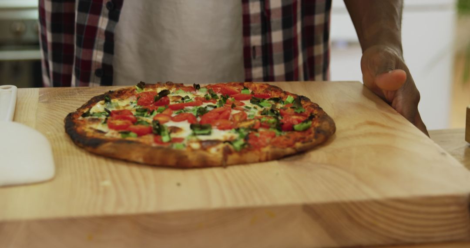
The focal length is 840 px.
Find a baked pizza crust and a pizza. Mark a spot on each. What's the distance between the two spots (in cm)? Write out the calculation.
Baked pizza crust: pixel (190, 155), depth ≈ 87.3 cm
Pizza: pixel (198, 125), depth ≈ 95.2 cm
Offset in the image plane ≈ 3.2 cm
Depth offset = 95.2 - 87.3 = 7.9 cm
Total distance = √(offset in the image plane² + depth offset²) = √(3.2² + 7.9²) = 8.5 cm
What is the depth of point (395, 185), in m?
0.828
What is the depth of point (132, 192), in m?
0.818
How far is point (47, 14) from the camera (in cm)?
132.2
